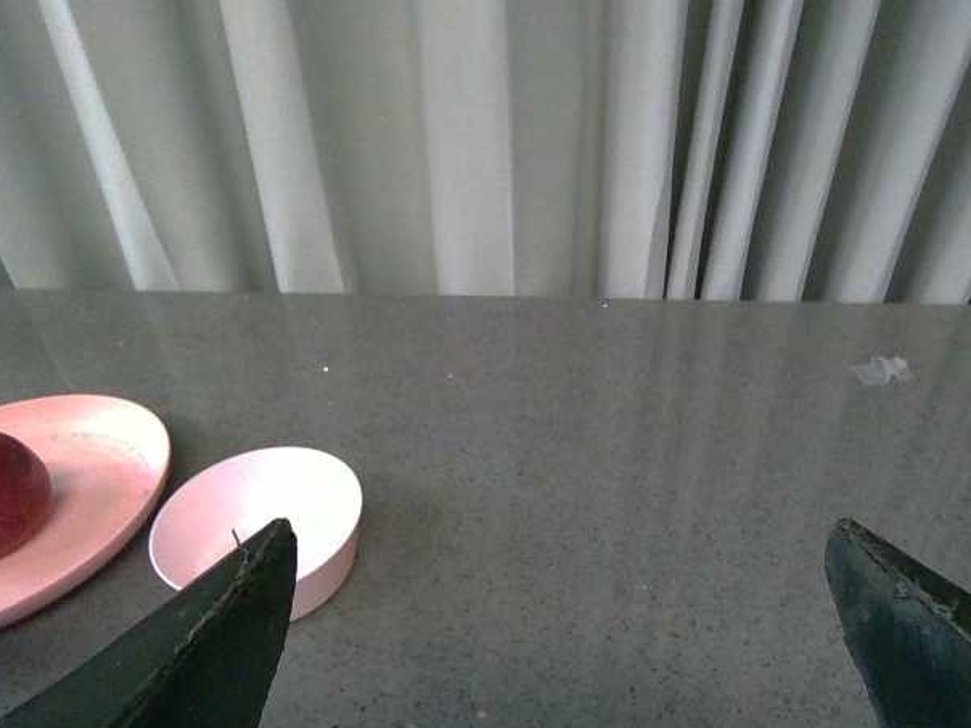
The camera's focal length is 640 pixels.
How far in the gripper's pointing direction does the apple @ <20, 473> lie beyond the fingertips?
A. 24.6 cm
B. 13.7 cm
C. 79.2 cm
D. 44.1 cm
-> A. 24.6 cm
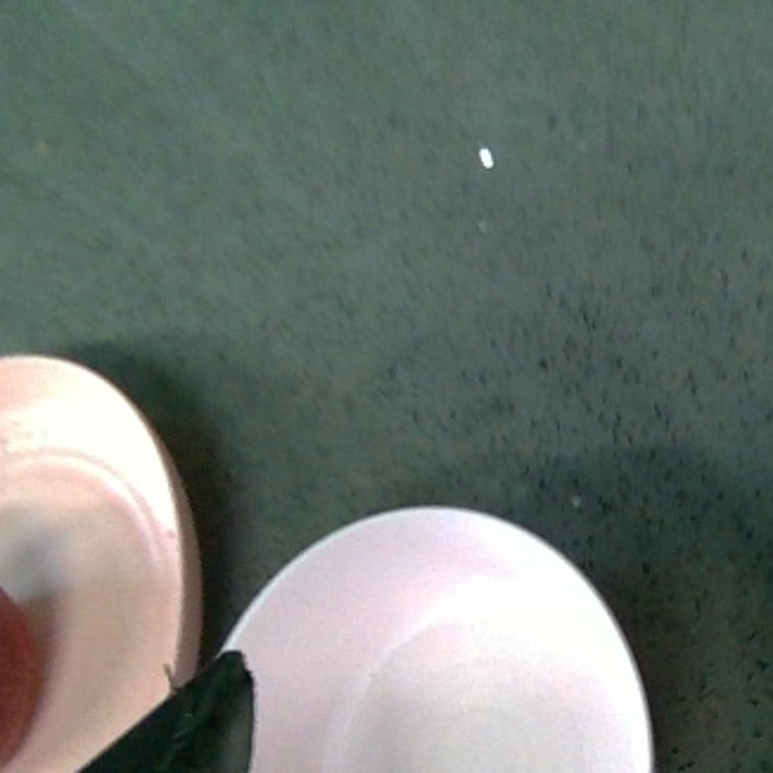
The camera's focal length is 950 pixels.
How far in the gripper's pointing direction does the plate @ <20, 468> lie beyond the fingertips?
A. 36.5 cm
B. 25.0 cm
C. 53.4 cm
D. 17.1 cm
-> B. 25.0 cm
